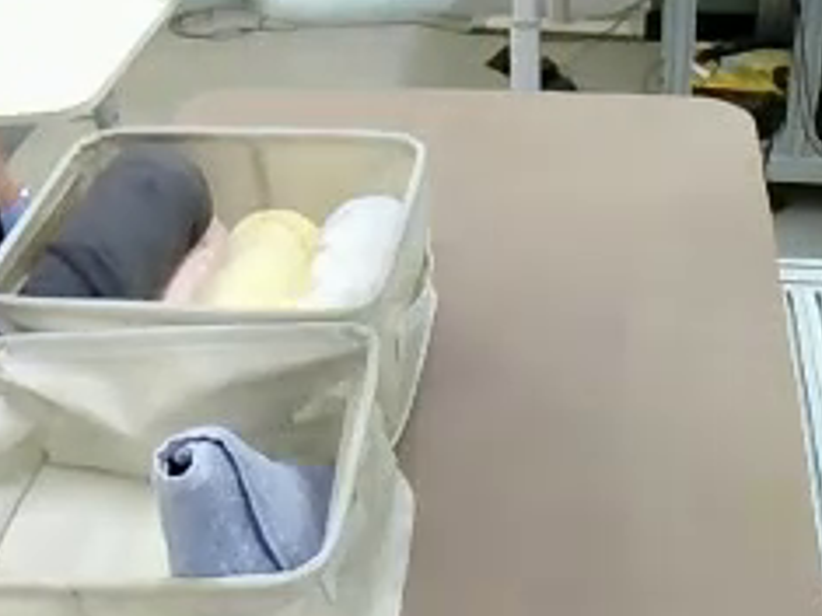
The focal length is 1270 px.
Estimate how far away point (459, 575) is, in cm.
77.6
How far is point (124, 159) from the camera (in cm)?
90.3
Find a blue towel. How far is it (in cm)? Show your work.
Position in the image: (246, 512)
Endpoints: (243, 442), (243, 575)
Span in pixels = 575 − 442 = 133 px
Actual span ≈ 6.6 cm
Depth = focal length × actual span ÷ span in pixels = 1270 × 6.6 ÷ 133 = 63.0 cm
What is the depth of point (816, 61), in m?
2.643
